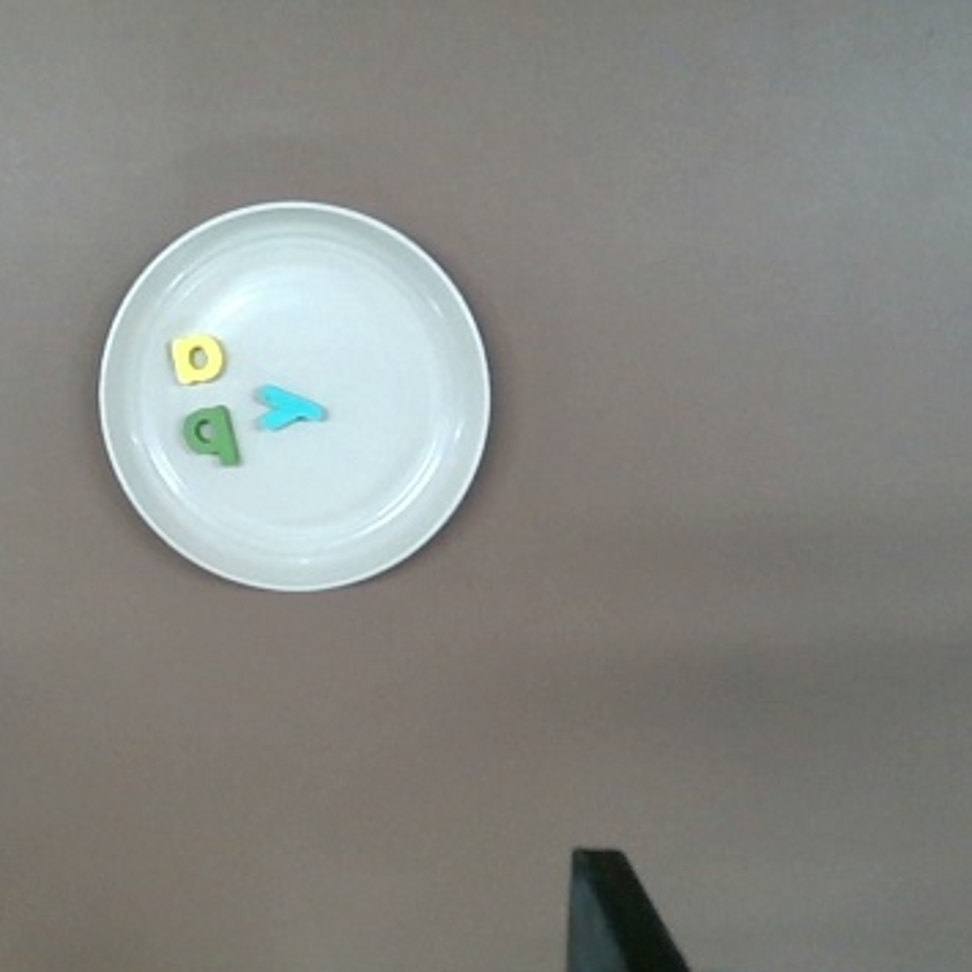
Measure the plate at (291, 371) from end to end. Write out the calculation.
Physical size ≈ 19.8 cm
Opposite edges: (99, 397), (488, 397)
Apparent size = 488 − 99 = 389 px
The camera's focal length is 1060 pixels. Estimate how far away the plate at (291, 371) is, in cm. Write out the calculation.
Depth = focal length × physical size ÷ apparent size = 1060 × 19.8 ÷ 389 = 54.0 cm
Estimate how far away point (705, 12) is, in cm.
52.4
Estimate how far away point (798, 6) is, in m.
0.52
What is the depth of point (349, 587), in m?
0.58
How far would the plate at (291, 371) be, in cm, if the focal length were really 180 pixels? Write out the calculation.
Depth = focal length × physical size ÷ apparent size = 180 × 19.8 ÷ 389 = 9.2 cm
